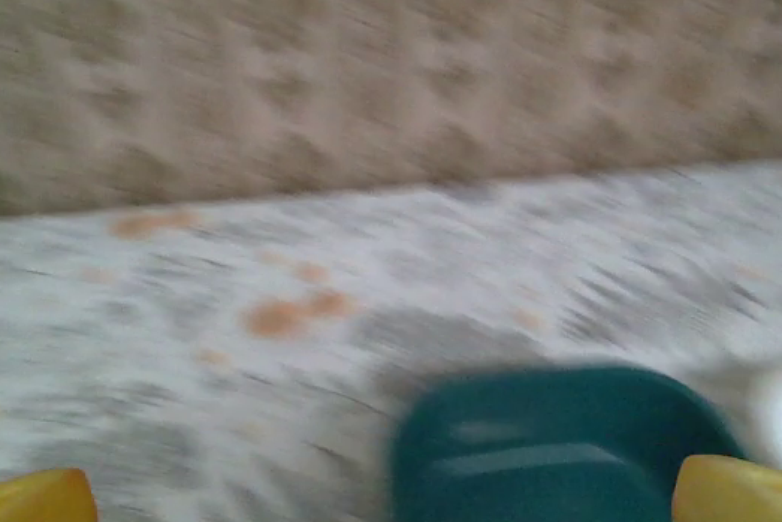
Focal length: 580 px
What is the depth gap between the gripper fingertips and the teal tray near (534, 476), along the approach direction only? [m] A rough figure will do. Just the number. 0.17
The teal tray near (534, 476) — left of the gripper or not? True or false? False.
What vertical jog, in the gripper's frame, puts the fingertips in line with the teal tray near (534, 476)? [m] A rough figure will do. down by 0.17
